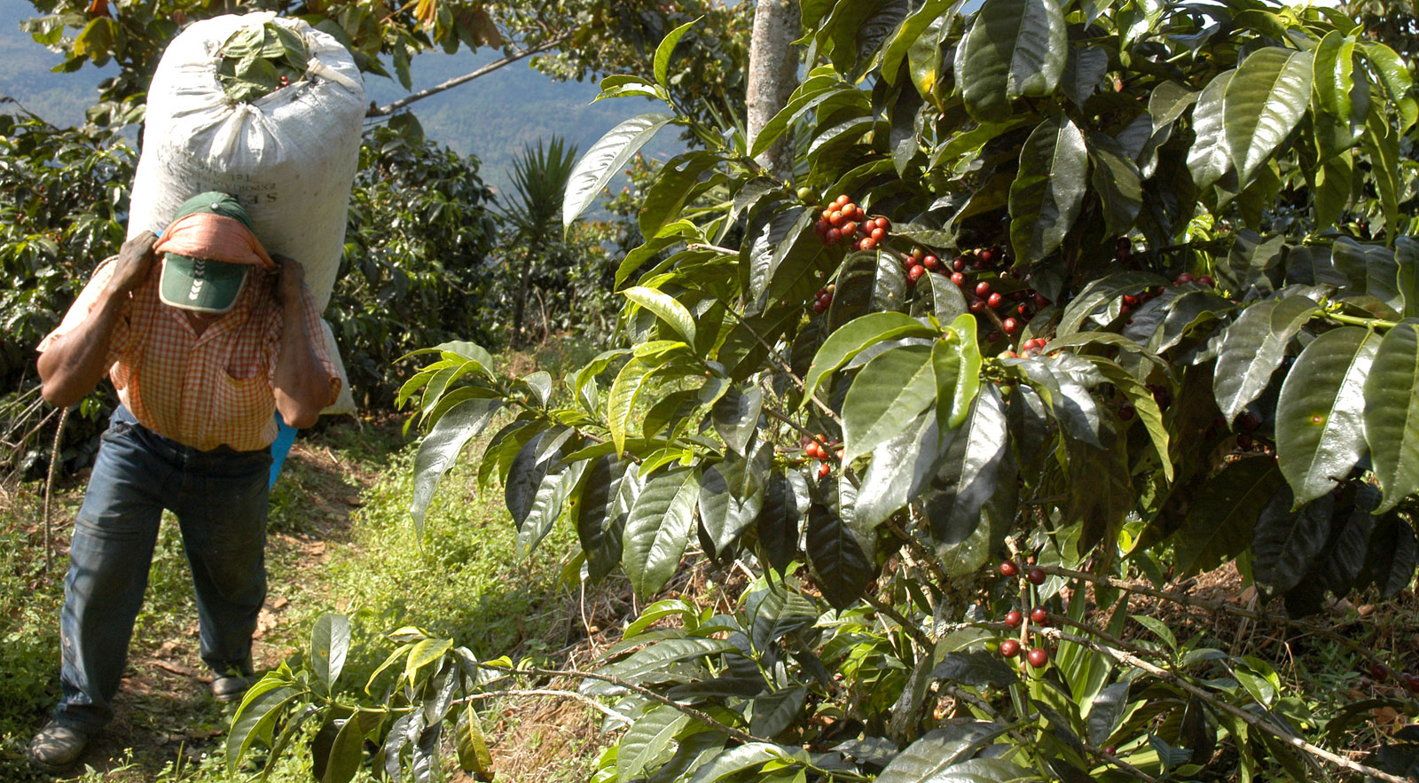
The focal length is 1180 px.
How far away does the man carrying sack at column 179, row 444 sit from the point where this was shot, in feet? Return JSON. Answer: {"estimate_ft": 10}
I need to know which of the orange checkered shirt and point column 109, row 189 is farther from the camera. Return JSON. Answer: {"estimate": "point column 109, row 189"}
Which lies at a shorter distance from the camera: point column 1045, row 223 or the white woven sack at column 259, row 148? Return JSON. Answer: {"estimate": "point column 1045, row 223"}
